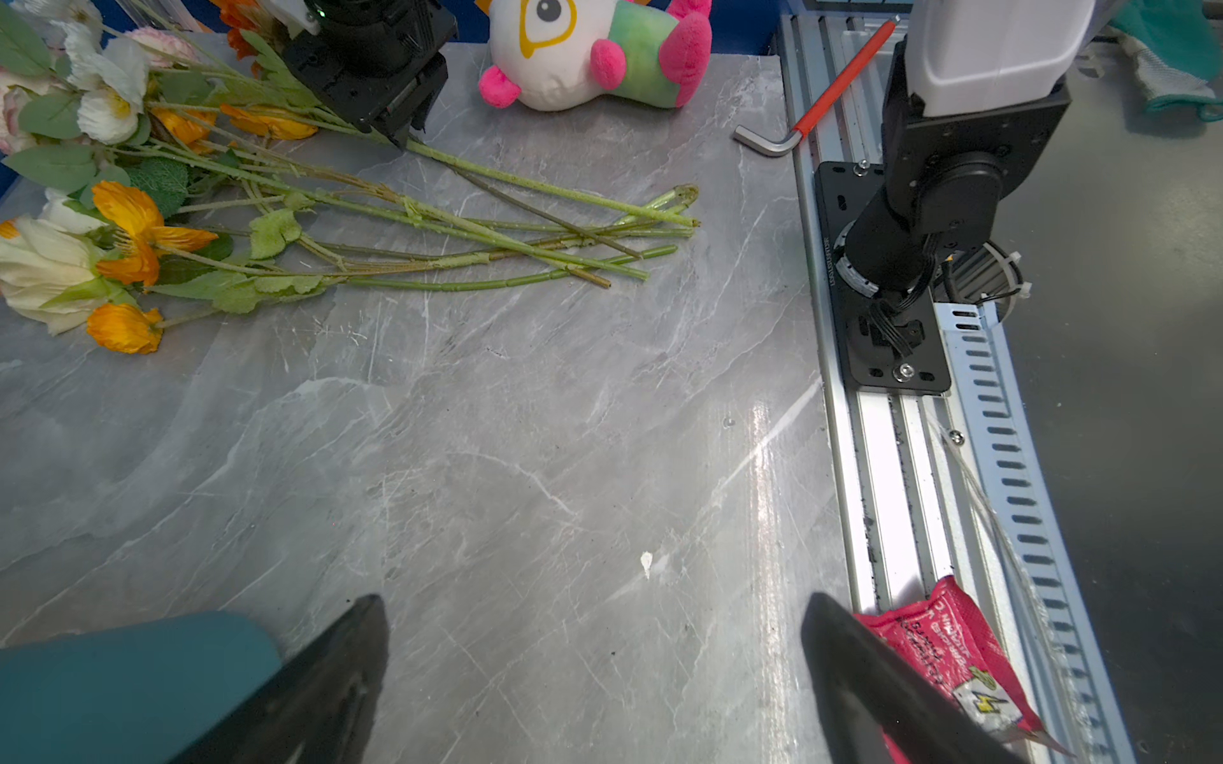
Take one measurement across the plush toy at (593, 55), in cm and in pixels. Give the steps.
Real size ≈ 18.3 cm
Opposite edges: (491, 55), (710, 55)
Apparent size = 710 - 491 = 219 px
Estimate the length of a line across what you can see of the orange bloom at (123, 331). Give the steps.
Real size ≈ 3.2 cm
Opposite edges: (120, 351), (128, 304)
Apparent size = √((128 - 120)² + (351 - 304)²) = 48 px
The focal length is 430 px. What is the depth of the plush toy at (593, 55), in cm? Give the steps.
Depth = focal length · real size / apparent size = 430 · 18.3 / 219 = 35.9 cm
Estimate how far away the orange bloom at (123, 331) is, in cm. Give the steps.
Depth = focal length · real size / apparent size = 430 · 3.2 / 48 = 28.7 cm
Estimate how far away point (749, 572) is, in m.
0.261
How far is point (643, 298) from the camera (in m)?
0.334
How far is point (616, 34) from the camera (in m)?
0.357
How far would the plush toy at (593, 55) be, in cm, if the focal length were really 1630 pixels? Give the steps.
Depth = focal length · real size / apparent size = 1630 · 18.3 / 219 = 136.2 cm
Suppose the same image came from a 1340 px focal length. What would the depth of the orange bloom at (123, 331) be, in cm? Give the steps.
Depth = focal length · real size / apparent size = 1340 · 3.2 / 48 = 89.3 cm
